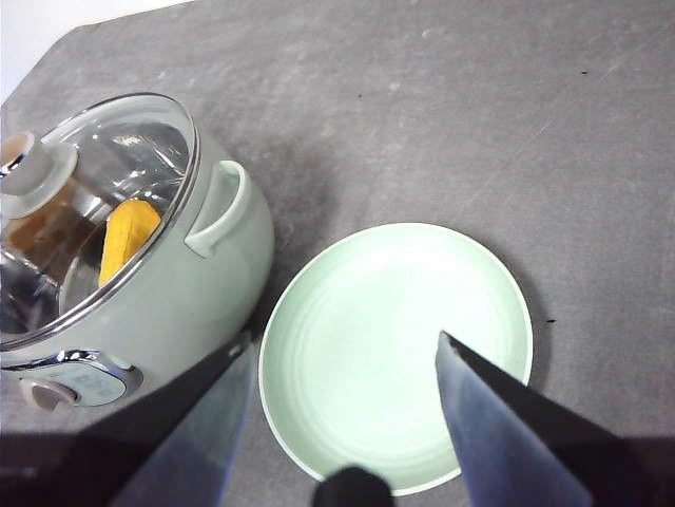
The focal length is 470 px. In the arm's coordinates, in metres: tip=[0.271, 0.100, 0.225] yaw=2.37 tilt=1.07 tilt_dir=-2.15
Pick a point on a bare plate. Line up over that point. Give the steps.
Bare plate: at (397, 353)
Where the gripper would land: (454, 500)
Gap right in the picture ~ -0.027 m
Gap up in the picture ~ 0.097 m
Picture right, in the arm's axes = (cos(yaw), sin(yaw)) = (cos(2.37), sin(2.37)) = (-0.717, 0.697)
Picture up, in the arm's axes = (-sin(yaw), cos(yaw)) = (-0.697, -0.717)
Move = gap right * picture right + gap up * picture up = -0.027 * (-0.717, 0.697) + 0.097 * (-0.697, -0.717) = (-0.048, -0.088) m
Goal = tip + move = (0.271, 0.100) + (-0.048, -0.088) = (0.223, 0.012) m
Length of the move = sqrt((-0.048)**2 + (-0.088)**2) = 0.100 m
Already lined up (within 0.02 m)? 0.100 >= 0.02, so no
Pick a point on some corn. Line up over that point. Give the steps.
Corn: at (128, 239)
Where the gripper would land: (454, 500)
Gap right in the picture ~ -0.236 m
Gap up in the picture ~ 0.197 m
Picture right, in the arm's axes = (cos(yaw), sin(yaw)) = (cos(2.37), sin(2.37)) = (-0.717, 0.697)
Picture up, in the arm's axes = (-sin(yaw), cos(yaw)) = (-0.697, -0.717)
Move = gap right * picture right + gap up * picture up = -0.236 * (-0.717, 0.697) + 0.197 * (-0.697, -0.717) = (0.032, -0.306) m
Goal = tip + move = (0.271, 0.100) + (0.032, -0.306) = (0.303, -0.206) m
Length of the move = sqrt(0.032**2 + (-0.306)**2) = 0.308 m
Already lined up (within 0.02 m)? 0.308 >= 0.02, so no
